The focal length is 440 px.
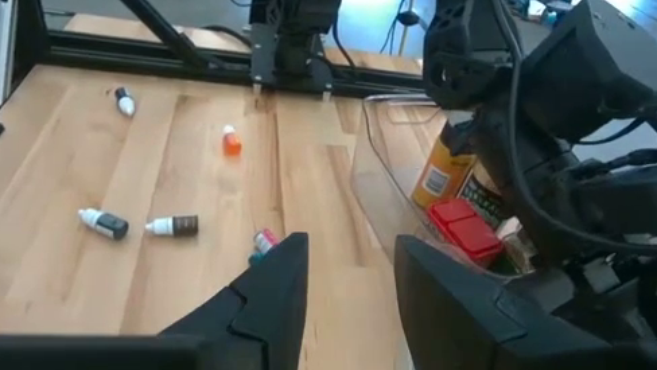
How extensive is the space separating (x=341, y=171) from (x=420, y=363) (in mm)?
466

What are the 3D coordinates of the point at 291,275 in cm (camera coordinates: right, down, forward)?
(-0.7, 1.6, 8.0)

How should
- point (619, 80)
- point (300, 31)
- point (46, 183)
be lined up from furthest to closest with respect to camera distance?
point (300, 31) → point (46, 183) → point (619, 80)

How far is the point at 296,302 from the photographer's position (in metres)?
0.085

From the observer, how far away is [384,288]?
42.9 centimetres

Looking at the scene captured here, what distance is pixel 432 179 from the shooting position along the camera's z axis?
497 millimetres

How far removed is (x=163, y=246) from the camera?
16.17 inches

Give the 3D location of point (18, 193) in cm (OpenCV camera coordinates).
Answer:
(-30.6, 0.8, 42.2)

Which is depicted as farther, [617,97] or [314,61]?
[314,61]

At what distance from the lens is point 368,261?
450 millimetres

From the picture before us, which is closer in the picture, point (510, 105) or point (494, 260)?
point (510, 105)

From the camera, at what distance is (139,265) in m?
0.390

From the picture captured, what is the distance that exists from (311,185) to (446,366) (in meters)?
0.446

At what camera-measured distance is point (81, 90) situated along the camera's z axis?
565 mm

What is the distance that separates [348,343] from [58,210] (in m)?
0.303

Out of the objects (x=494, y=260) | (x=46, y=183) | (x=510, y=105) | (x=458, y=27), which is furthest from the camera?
(x=46, y=183)

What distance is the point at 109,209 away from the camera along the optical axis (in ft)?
1.416

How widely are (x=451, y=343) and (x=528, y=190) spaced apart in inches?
9.63

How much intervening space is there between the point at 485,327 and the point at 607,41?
0.826 feet

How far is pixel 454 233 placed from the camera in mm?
382

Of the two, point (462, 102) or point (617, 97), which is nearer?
point (617, 97)

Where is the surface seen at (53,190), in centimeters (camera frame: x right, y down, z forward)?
(-27.8, 0.5, 43.4)

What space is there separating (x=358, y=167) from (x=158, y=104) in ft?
0.920
